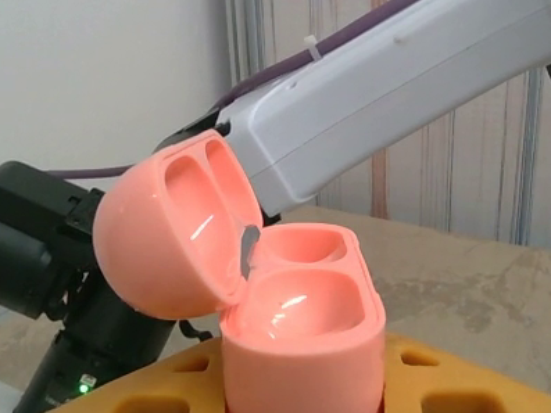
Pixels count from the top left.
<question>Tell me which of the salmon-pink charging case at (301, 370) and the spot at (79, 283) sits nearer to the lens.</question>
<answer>The salmon-pink charging case at (301, 370)</answer>
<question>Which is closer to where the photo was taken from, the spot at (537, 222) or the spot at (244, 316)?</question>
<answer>The spot at (244, 316)</answer>
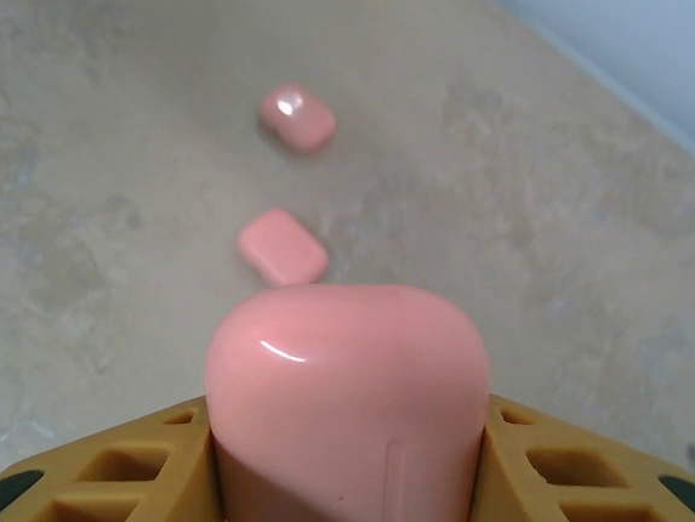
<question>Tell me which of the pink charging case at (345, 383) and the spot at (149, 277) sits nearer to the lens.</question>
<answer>The pink charging case at (345, 383)</answer>
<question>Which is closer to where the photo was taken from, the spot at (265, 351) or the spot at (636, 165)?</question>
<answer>The spot at (265, 351)</answer>
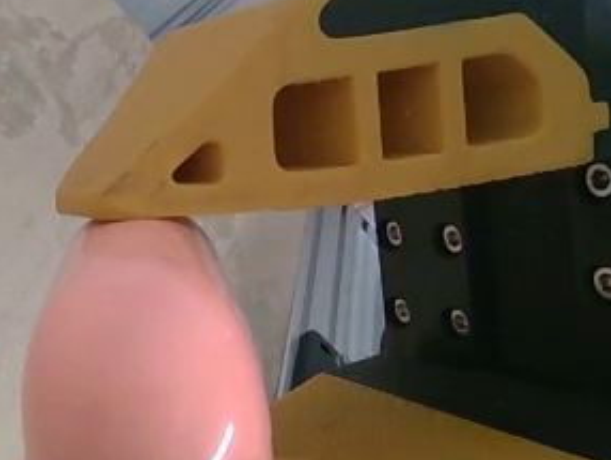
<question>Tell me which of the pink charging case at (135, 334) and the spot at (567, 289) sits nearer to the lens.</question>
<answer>The pink charging case at (135, 334)</answer>
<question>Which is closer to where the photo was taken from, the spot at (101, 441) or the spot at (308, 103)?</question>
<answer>The spot at (101, 441)</answer>
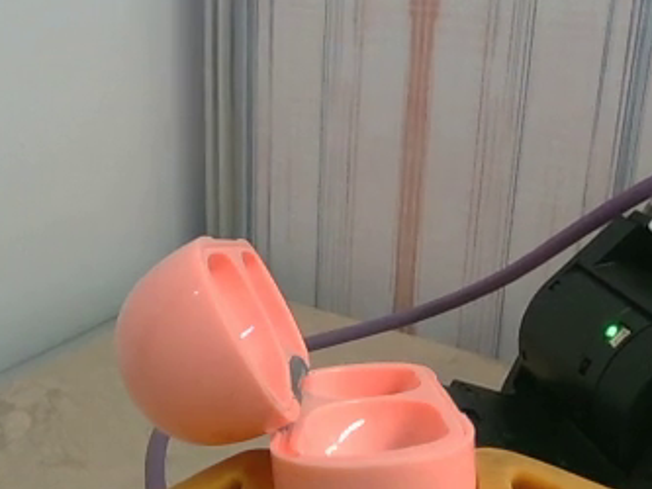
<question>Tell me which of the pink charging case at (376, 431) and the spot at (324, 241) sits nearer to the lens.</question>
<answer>The pink charging case at (376, 431)</answer>
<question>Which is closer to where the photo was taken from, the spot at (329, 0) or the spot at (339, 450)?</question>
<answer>The spot at (339, 450)</answer>
